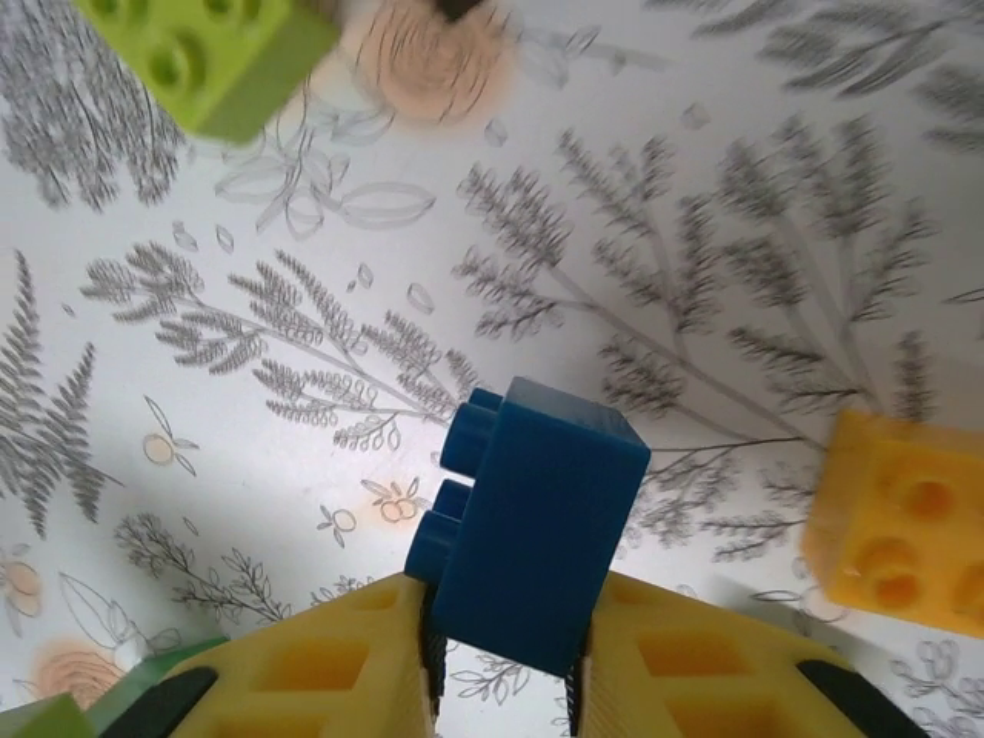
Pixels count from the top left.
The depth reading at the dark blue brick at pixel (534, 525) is 75 millimetres.
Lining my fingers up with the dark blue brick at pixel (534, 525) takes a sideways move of 3 millimetres to the right.
